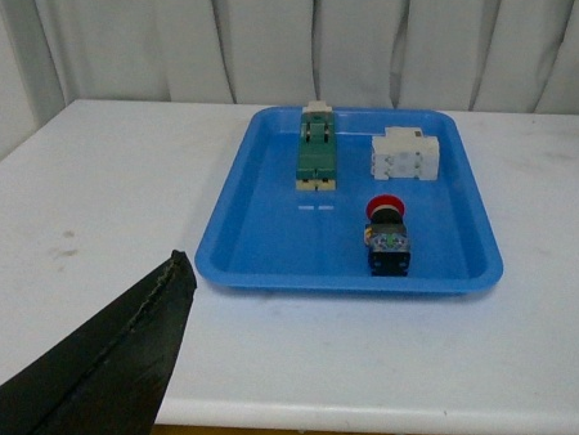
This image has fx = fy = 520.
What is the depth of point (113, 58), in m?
0.730
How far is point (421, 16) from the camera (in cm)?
66.5
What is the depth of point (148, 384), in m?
0.083
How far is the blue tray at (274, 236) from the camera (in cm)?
51.4
